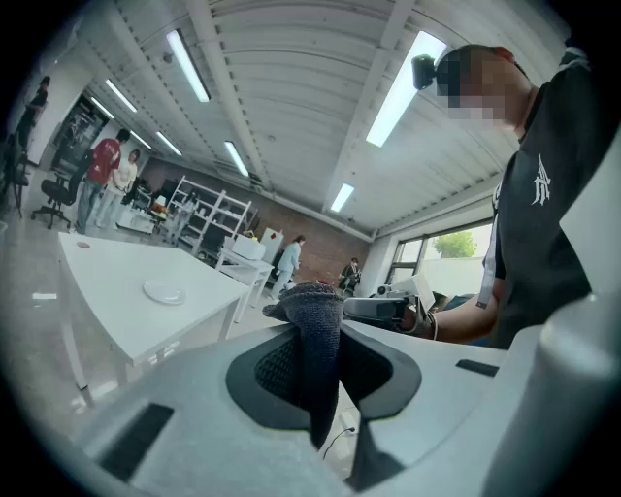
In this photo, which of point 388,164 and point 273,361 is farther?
point 388,164

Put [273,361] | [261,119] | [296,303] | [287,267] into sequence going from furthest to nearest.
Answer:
[287,267] → [261,119] → [296,303] → [273,361]

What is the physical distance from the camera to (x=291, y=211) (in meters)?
5.00

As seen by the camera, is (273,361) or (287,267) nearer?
(273,361)

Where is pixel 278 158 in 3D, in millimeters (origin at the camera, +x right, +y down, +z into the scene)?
(-885, -2198, 3201)

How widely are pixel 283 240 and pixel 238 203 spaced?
1.92 metres

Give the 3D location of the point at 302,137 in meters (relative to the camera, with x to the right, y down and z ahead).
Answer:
(-0.242, -2.072, 2.341)

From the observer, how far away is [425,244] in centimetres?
300.7

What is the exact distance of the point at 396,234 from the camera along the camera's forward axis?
148.70 inches

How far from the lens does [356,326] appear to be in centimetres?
8.9

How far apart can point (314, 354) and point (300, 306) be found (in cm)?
3.3

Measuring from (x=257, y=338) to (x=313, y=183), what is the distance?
4116 millimetres

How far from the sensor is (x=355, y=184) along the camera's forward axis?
309.1 centimetres

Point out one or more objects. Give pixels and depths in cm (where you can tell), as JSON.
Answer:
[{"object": "cloth", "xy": [311, 349], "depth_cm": 8.2}, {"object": "plate", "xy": [164, 290]}]

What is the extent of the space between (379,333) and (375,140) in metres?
2.01

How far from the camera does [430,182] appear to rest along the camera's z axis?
2.06 metres

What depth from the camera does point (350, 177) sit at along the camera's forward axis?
114.60 inches

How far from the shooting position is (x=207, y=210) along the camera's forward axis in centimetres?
414.2
